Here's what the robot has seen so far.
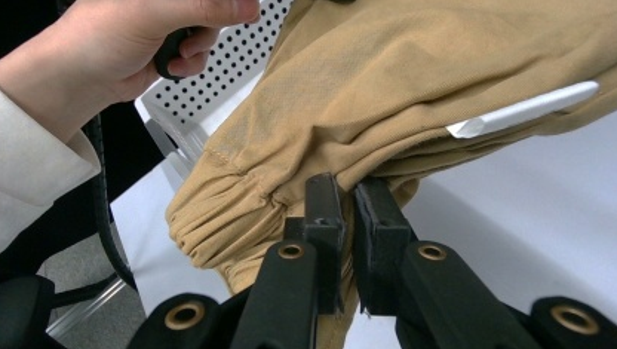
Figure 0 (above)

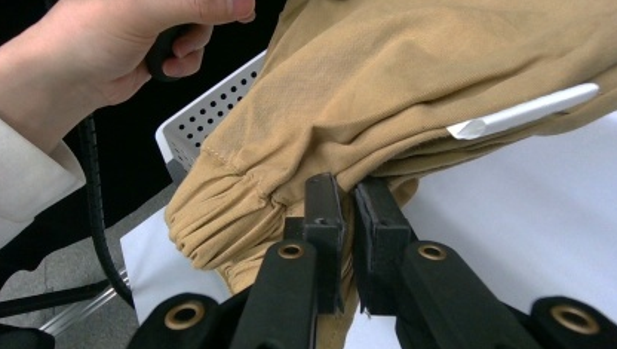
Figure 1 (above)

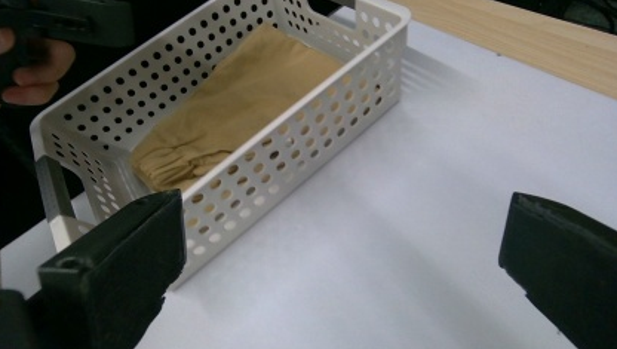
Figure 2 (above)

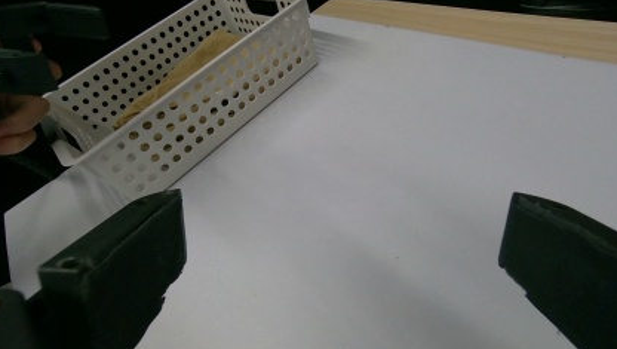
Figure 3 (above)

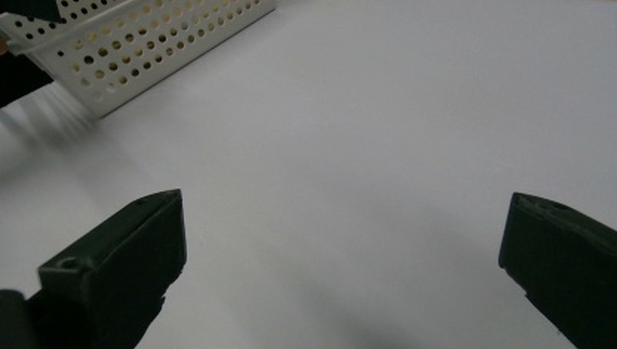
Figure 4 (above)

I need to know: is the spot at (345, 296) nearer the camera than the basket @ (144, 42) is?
Yes

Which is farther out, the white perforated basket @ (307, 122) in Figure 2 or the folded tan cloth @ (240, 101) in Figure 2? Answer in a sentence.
The folded tan cloth is deeper.

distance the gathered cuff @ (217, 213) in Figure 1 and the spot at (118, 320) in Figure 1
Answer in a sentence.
My estimate is 129.3 cm.

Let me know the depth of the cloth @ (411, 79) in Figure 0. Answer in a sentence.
The camera is 9.4 cm from the cloth @ (411, 79) in Figure 0.

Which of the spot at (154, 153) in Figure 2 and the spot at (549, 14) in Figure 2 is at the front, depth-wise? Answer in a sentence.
That would be the spot at (154, 153) in Figure 2.

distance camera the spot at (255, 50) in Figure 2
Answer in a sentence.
I'd estimate 35.7 cm.

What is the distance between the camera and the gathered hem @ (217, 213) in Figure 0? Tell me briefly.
11.5 cm from the camera.

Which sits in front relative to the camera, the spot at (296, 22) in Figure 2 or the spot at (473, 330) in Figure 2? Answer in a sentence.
The spot at (473, 330) in Figure 2 is closer.

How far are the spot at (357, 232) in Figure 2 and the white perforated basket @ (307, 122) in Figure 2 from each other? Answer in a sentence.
They're about 9.2 cm apart.

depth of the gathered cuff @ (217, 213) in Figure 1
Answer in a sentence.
The camera is 12.0 cm from the gathered cuff @ (217, 213) in Figure 1.

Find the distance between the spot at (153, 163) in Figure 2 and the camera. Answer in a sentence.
It's about 29.1 cm away.

